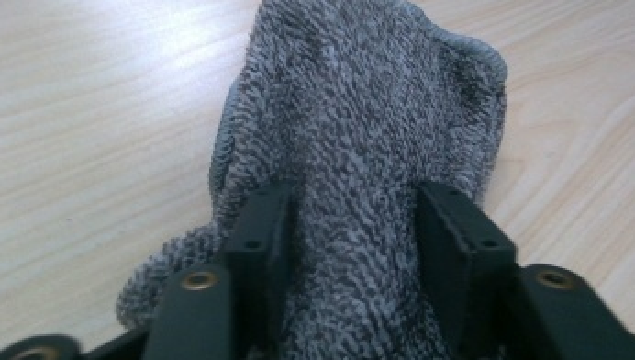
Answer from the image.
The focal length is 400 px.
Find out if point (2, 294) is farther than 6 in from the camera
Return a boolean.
false
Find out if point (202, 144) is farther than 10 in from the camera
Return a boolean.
false
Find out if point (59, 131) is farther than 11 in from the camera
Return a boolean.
false
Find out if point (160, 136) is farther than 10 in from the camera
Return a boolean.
false
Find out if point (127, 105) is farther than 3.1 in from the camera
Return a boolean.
true
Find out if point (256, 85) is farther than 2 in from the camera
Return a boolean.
true
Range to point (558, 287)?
roughly 2.6 in
